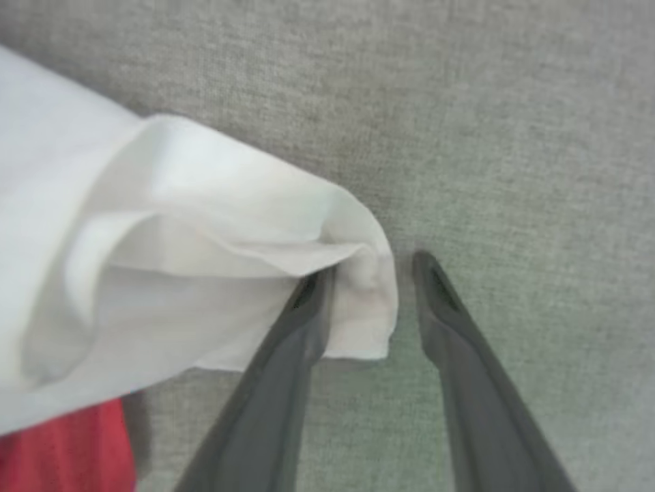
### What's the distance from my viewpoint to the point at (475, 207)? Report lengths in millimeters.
88 mm

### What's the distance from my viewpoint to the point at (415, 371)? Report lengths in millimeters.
100 mm

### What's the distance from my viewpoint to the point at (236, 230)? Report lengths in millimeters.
90 mm

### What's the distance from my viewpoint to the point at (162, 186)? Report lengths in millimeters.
85 mm

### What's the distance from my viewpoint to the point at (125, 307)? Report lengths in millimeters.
90 mm

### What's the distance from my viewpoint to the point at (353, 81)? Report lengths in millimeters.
81 mm

